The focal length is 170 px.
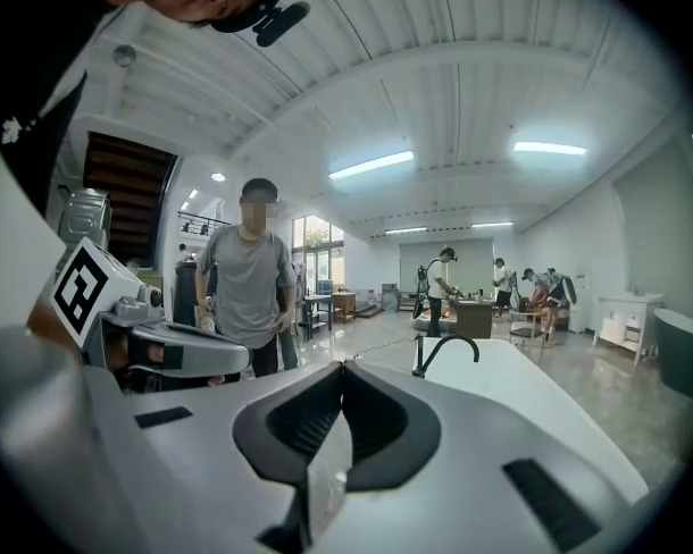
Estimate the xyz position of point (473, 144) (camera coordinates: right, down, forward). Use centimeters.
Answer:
(177.4, -186.6, 170.7)

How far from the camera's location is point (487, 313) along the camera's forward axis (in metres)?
1.820

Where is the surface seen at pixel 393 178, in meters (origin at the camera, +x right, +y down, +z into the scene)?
(0.843, -1.766, 2.766)

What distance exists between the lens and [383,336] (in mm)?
3243

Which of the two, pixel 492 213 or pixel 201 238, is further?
pixel 201 238

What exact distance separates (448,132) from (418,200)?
6.806 ft

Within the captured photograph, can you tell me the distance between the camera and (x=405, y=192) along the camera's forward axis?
3363 mm

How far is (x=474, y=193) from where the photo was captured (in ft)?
9.787

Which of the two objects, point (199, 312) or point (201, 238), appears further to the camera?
point (201, 238)

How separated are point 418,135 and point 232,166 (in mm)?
2641

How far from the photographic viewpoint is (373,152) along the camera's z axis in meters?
2.203

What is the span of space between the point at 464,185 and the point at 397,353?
11.228ft

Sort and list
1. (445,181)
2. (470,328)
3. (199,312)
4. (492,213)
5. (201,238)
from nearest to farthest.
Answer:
(199,312)
(470,328)
(445,181)
(492,213)
(201,238)

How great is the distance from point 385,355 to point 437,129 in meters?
3.164

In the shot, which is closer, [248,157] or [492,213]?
[248,157]

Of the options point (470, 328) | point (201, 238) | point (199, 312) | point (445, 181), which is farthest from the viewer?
point (201, 238)

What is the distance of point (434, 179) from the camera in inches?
95.93

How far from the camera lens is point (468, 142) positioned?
1.695 meters

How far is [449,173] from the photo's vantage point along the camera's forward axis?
2.308m

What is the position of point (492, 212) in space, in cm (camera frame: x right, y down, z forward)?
(372.9, -165.2, 343.2)

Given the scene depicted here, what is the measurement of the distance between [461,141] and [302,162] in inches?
94.04

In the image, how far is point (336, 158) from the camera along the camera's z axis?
92.65 inches

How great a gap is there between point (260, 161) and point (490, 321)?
406.6 cm
